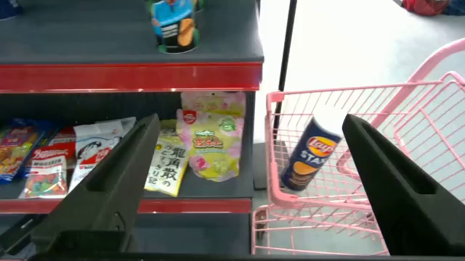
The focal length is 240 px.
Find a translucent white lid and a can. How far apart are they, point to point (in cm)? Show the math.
Translucent white lid: at (330, 115), depth: about 41.8 cm
Can: at (322, 135), depth: about 41.3 cm
Difference across the image: about 3.8 cm
Depth difference = 41.8 - 41.3 = 0.5 cm
Total distance = sqrt(difference across the image^2 + depth difference^2) = sqrt(3.8^2 + 0.5^2) = 3.8 cm
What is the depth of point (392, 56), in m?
2.247
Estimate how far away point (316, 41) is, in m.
2.381
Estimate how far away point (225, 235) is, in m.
0.962
